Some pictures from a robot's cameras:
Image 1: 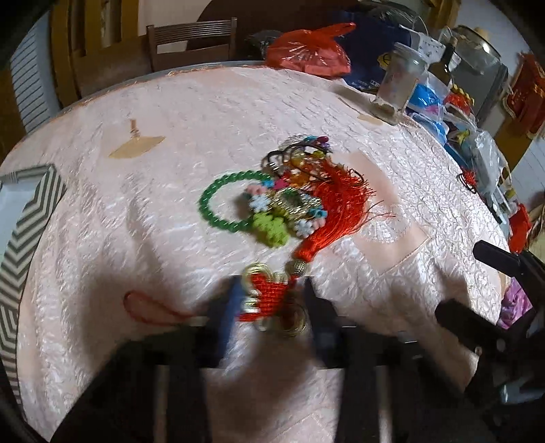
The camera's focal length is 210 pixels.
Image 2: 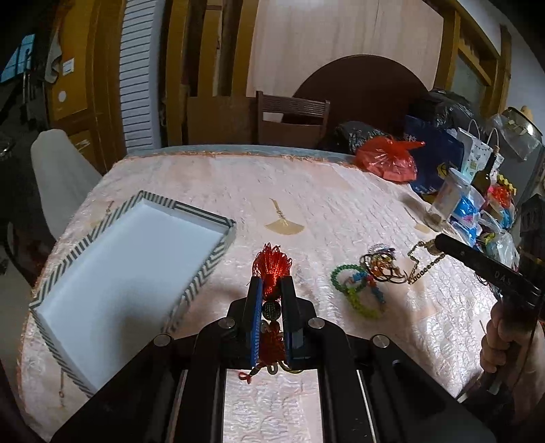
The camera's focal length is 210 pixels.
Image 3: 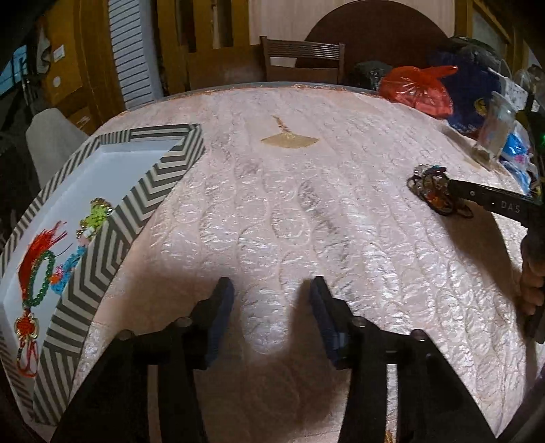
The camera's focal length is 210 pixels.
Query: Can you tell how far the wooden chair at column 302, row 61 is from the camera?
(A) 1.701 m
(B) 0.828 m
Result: (B)
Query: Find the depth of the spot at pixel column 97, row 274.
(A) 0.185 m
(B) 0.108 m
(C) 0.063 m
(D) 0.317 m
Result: (B)
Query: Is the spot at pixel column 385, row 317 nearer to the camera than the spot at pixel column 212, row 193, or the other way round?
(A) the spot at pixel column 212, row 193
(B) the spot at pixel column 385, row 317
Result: (B)
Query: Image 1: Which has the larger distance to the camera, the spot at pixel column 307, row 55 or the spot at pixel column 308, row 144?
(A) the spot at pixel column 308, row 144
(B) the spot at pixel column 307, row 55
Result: (B)
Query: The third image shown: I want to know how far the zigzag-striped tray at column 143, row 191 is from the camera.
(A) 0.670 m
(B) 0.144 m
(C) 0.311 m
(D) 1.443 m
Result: (B)
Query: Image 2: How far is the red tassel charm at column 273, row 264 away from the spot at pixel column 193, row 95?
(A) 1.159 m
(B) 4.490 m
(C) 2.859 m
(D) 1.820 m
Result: (A)
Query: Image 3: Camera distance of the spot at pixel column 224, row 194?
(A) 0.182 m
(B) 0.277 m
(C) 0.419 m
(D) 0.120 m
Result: (A)
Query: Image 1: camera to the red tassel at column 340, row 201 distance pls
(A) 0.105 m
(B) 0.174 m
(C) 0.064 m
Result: (B)
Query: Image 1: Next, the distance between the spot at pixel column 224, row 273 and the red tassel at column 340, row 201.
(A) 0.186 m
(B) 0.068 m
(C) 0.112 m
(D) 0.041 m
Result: (C)
